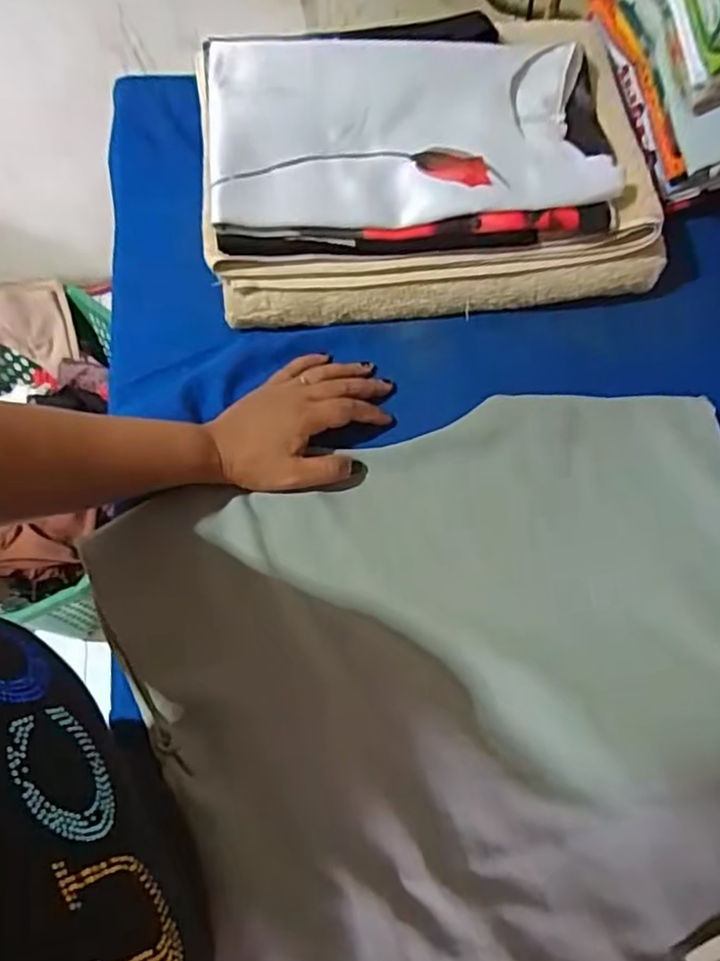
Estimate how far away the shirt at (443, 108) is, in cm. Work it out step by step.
Edge pixels: (207, 164), (617, 164)
True span ≈ 34.3 cm
Apparent span = 617 − 207 = 410 px
Focal length ≈ 630 px
Depth = focal length × true span ÷ apparent span = 630 × 34.3 ÷ 410 = 52.7 cm
